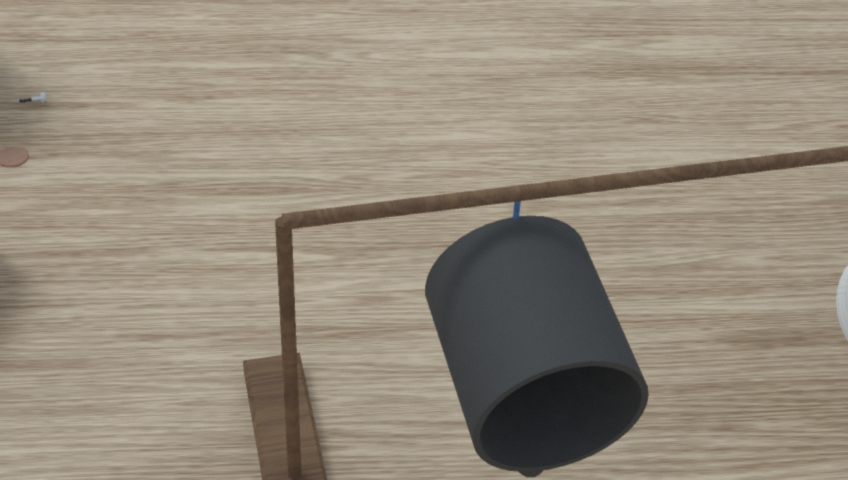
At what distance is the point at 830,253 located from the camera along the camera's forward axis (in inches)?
30.41

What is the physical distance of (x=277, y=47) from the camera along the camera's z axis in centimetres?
91.1

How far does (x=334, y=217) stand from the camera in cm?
51.5

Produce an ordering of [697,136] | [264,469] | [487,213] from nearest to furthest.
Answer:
[264,469]
[487,213]
[697,136]

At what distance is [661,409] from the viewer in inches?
26.64

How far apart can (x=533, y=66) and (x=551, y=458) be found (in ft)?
1.38

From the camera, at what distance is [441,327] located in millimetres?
540

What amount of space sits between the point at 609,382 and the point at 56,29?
21.33 inches

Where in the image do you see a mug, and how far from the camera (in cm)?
[525, 331], 50.3 cm

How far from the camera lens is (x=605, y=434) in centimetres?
54.2

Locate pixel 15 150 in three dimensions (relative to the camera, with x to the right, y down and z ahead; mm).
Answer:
(-255, -56, 812)

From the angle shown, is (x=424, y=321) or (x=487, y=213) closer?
(x=424, y=321)

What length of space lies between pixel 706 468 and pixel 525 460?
0.15 metres

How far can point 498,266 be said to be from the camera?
1.723ft

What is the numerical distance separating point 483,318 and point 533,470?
7.3 centimetres

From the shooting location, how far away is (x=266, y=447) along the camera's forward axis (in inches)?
24.92

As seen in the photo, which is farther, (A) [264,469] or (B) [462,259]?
(A) [264,469]

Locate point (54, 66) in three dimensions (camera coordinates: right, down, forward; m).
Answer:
(-0.251, -0.118, 0.884)
